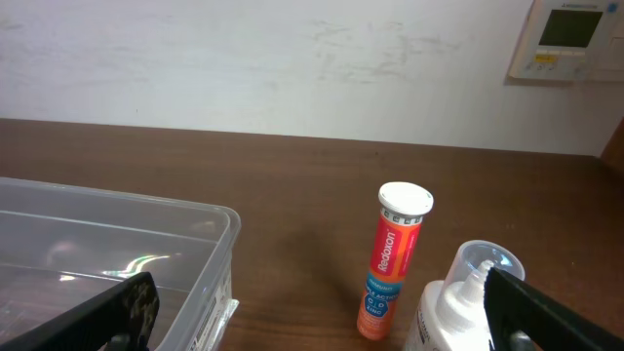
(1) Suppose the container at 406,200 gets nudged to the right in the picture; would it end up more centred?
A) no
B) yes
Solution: A
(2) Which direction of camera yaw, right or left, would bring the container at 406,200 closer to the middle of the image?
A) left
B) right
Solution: B
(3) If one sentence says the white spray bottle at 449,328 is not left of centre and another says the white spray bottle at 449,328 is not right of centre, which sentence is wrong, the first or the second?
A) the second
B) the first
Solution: A
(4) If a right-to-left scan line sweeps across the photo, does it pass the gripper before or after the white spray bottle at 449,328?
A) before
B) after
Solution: B
